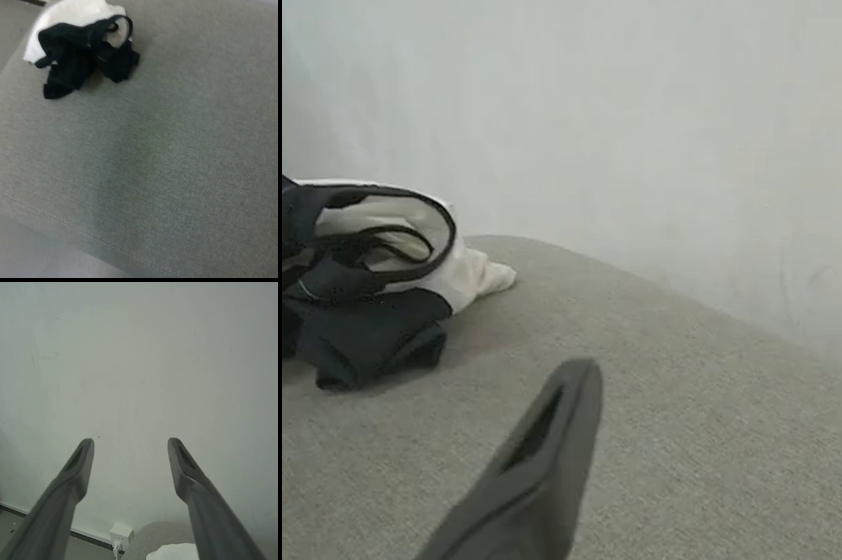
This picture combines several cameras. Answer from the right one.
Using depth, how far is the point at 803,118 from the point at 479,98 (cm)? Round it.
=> 48 centimetres
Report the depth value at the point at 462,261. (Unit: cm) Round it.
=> 47 centimetres
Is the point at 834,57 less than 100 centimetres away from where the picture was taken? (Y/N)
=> Y
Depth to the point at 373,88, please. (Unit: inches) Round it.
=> 44 inches
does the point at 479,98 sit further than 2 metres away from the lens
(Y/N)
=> N
